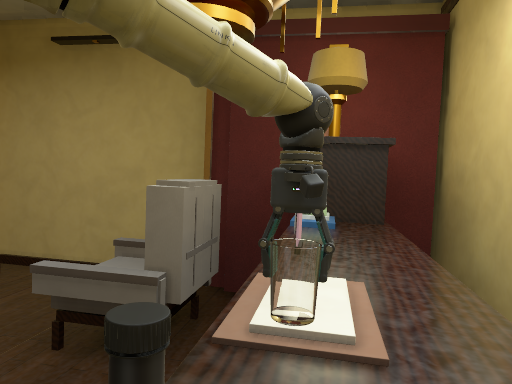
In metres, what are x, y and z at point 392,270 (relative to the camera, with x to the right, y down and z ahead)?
(0.527, 0.303, 1.447)

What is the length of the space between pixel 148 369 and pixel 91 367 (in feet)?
9.307

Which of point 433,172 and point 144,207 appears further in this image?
point 144,207

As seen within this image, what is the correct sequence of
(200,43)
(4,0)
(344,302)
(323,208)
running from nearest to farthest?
(200,43) < (323,208) < (344,302) < (4,0)

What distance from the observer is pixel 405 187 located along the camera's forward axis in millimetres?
3734

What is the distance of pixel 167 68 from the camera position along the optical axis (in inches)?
184.18

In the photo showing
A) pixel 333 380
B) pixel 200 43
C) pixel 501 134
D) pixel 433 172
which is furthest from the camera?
pixel 433 172

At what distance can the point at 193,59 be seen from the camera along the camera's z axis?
1.377ft

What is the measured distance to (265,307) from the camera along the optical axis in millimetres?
896

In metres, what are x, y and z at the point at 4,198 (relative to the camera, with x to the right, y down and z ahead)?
(-3.495, 0.090, 5.214)

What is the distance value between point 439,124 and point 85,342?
3901mm

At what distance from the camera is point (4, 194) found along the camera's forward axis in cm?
521.1

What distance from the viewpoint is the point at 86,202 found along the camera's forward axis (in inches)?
195.86

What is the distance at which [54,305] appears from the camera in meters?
2.815

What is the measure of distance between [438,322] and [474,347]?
0.438 feet

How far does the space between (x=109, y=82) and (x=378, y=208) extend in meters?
3.780

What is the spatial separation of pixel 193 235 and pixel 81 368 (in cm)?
118.1

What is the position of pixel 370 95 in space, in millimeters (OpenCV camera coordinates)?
(1147, -967, 3759)

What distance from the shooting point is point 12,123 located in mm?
5137

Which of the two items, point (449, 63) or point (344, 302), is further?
point (449, 63)

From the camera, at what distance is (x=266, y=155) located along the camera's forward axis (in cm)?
398.5

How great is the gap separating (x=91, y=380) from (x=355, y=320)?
7.367 ft
